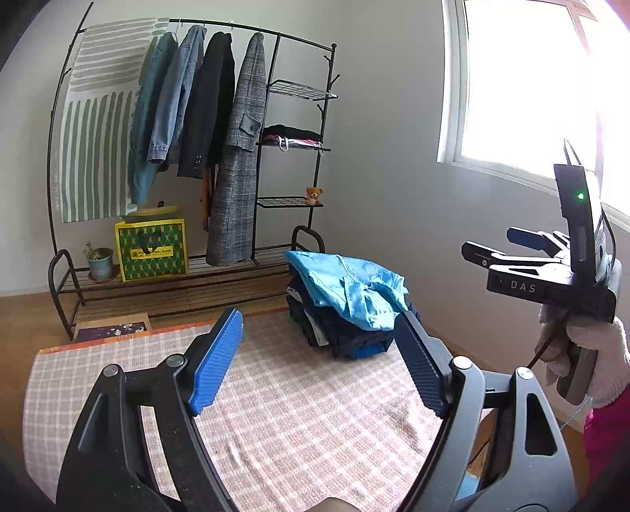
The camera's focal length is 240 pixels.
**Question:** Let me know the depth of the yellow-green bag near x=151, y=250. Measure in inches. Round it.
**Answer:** 35 in

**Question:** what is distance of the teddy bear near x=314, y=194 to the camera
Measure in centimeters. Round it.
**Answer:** 132 cm

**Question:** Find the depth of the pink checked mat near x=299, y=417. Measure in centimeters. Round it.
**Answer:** 41 cm

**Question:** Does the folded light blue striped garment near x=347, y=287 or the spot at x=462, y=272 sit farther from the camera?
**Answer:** the spot at x=462, y=272

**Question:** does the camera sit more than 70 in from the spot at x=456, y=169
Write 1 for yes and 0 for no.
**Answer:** 0

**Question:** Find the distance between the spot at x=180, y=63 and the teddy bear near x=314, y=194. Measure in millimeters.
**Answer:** 955 mm

